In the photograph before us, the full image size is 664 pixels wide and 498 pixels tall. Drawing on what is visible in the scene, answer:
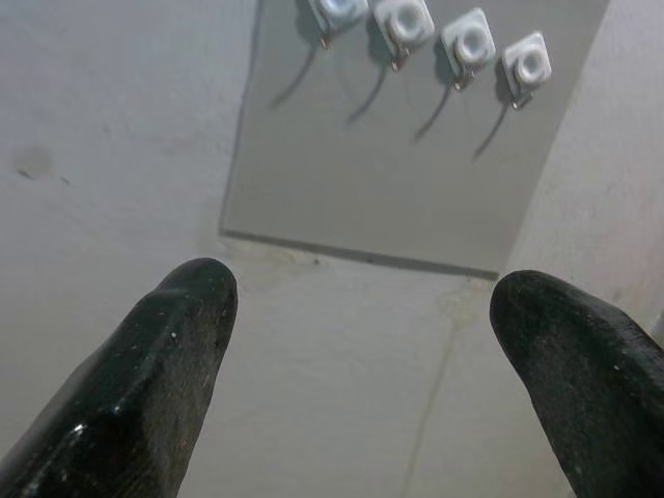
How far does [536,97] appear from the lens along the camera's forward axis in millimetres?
386

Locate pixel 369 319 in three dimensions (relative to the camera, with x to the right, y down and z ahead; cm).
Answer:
(3.3, 7.4, 43.8)

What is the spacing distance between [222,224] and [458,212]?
22.3 cm

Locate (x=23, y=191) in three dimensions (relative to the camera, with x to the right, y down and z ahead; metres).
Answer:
(-0.245, -0.044, 0.323)

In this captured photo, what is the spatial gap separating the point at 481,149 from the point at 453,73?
0.076 m

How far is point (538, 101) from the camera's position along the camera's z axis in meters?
0.388

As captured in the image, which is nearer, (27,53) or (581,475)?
(581,475)

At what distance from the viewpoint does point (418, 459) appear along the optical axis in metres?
0.533

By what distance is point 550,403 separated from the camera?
8.1 centimetres

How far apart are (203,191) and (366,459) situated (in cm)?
37.6

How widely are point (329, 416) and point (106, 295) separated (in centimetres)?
26.7

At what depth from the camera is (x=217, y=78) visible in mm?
324

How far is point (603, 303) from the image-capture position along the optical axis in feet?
0.261

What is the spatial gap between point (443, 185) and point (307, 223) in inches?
5.24

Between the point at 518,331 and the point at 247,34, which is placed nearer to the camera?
the point at 518,331

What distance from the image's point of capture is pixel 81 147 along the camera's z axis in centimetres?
32.2

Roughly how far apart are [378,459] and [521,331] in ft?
1.611

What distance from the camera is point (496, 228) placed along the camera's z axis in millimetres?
429

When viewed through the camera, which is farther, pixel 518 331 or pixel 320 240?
pixel 320 240

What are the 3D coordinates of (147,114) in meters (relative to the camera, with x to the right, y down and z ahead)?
(-0.147, -0.103, 0.323)

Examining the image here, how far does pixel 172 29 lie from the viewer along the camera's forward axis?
12.04 inches

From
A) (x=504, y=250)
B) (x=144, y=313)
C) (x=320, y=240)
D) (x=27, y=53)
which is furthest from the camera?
(x=504, y=250)

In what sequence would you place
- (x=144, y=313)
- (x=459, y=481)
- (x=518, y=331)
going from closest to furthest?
(x=144, y=313)
(x=518, y=331)
(x=459, y=481)
